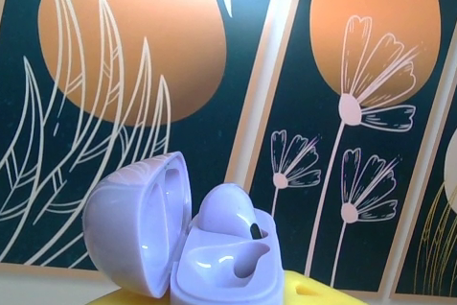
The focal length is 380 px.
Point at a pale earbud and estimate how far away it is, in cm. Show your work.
Pixel: (226, 213)
Edges: (201, 204), (254, 213)
Apparent size = √((254 − 201)² + (213 − 204)²) = 54 px
Physical size ≈ 1.2 cm
Depth = focal length × physical size / apparent size = 380 × 1.2 / 54 = 8.4 cm
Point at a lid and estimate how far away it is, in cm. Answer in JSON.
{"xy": [136, 216], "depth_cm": 6.2}
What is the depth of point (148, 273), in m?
0.064
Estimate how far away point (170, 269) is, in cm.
7.2
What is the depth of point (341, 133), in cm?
60.0
